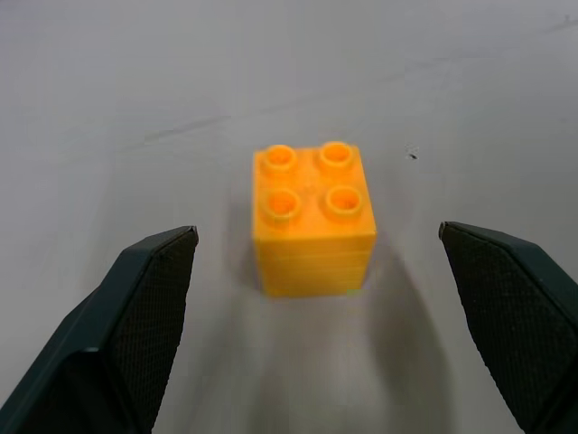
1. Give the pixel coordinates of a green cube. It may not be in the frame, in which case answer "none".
none
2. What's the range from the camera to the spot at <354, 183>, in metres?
0.108 metres.
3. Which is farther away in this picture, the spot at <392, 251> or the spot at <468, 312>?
The spot at <392, 251>.
